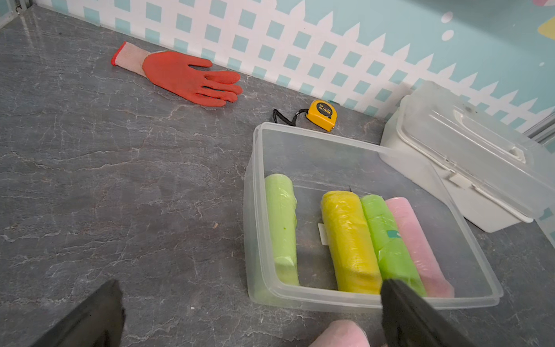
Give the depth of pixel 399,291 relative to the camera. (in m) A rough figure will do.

0.09 m

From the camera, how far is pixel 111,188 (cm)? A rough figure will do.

31 cm

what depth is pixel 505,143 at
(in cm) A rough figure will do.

51 cm

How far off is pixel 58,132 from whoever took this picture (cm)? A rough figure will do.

31 cm

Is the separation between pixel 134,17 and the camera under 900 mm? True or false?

True

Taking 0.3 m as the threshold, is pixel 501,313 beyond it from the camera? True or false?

True

